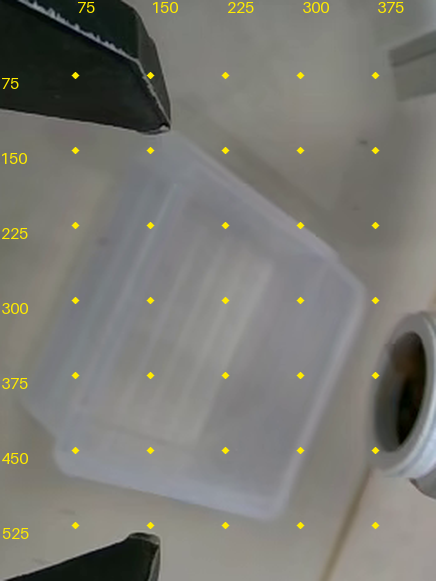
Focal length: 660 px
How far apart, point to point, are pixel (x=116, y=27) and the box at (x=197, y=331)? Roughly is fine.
Approx. 7 in.
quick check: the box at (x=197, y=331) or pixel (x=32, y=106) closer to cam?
Pixel (x=32, y=106).
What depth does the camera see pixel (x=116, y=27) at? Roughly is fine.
Approx. 3 in.
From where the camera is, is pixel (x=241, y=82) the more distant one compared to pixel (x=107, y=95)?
Yes.
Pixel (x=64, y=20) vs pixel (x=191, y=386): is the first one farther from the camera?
No.
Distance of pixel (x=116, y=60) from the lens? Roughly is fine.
Approx. 3 in.
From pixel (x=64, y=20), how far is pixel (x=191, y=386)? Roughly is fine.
Approx. 8 in.
